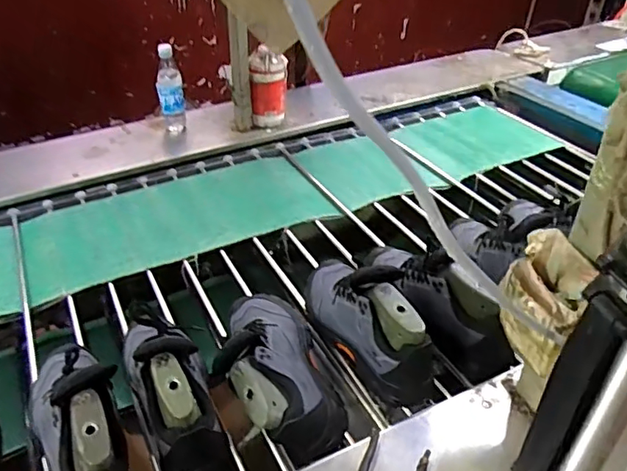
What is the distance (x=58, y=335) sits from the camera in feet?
4.71

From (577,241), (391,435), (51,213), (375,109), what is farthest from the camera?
(375,109)

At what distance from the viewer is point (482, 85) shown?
1799 mm

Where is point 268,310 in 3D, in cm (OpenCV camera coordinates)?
(-7.2, 12.0, 87.1)

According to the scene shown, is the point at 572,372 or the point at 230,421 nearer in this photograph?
the point at 572,372

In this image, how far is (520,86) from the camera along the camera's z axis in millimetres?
1807

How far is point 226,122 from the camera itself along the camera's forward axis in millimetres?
1562

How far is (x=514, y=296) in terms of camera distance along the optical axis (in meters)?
0.62

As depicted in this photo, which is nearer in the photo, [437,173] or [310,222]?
[310,222]

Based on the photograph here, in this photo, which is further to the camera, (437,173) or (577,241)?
(437,173)

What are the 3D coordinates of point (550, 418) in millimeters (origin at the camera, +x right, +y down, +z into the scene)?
(222, 171, 530)

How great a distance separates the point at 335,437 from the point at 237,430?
2.125 ft

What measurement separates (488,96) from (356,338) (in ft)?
4.16

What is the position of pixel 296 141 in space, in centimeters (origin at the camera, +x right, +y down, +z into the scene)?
(-4.7, -25.4, 148.9)

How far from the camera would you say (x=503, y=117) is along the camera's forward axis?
66.94 inches

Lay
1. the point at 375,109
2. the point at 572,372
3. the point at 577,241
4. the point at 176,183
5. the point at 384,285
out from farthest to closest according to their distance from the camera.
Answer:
1. the point at 375,109
2. the point at 176,183
3. the point at 384,285
4. the point at 577,241
5. the point at 572,372

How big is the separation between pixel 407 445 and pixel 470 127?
1.16 meters

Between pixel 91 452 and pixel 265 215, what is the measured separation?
70.0cm

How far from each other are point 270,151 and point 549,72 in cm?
108.7

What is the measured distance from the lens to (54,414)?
2.042ft

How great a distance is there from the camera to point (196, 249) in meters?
1.10

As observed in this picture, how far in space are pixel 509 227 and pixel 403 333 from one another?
1.081 ft

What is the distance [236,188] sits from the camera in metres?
1.31
